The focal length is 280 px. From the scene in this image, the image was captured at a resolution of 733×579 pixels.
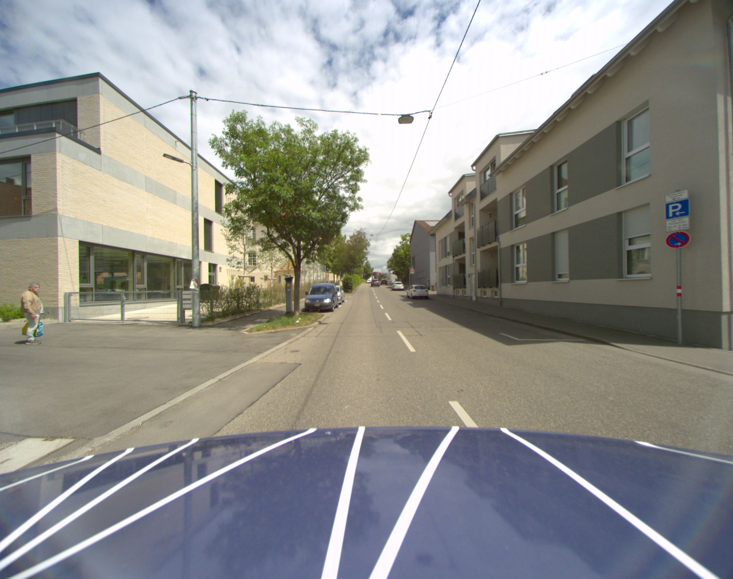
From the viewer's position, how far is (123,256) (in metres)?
17.0

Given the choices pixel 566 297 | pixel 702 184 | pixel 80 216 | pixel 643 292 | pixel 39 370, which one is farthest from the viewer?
pixel 80 216

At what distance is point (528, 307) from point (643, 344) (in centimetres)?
657

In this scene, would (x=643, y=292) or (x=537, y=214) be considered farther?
(x=537, y=214)

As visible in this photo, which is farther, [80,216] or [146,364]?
[80,216]

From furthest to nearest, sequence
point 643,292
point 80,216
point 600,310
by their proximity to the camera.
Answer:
point 80,216 → point 600,310 → point 643,292

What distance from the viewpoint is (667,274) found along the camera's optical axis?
744 centimetres

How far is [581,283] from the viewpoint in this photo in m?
10.5

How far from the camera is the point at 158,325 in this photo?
11156 millimetres

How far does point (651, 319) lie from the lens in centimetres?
790

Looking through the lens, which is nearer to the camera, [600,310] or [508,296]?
[600,310]

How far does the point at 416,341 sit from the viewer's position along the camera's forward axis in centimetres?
838

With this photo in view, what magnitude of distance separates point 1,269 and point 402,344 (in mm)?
17422

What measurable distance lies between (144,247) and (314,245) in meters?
10.8

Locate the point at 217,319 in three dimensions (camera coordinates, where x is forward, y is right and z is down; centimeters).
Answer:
(1204, -652, 129)

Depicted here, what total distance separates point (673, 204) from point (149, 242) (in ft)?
73.8

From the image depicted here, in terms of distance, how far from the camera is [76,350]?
7352 mm

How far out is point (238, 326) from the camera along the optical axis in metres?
11.0

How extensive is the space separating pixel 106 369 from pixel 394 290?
133 ft

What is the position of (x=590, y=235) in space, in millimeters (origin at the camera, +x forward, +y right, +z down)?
(9965, 7975, -1924)

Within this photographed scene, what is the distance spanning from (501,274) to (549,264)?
171 inches

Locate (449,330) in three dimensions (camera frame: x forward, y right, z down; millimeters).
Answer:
(10206, 3040, 1500)

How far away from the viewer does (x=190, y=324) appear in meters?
11.4
